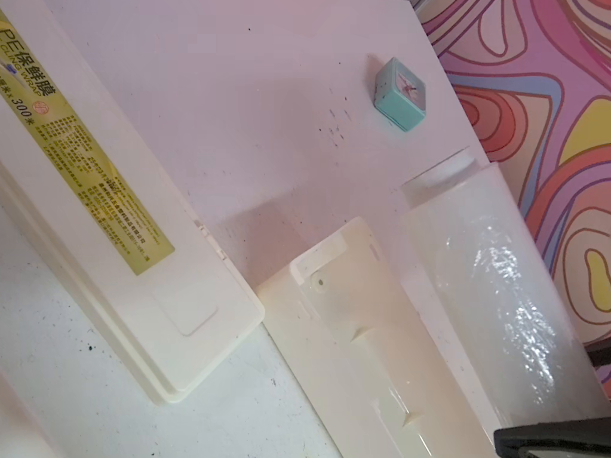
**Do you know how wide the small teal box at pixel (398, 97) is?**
7.3 centimetres.

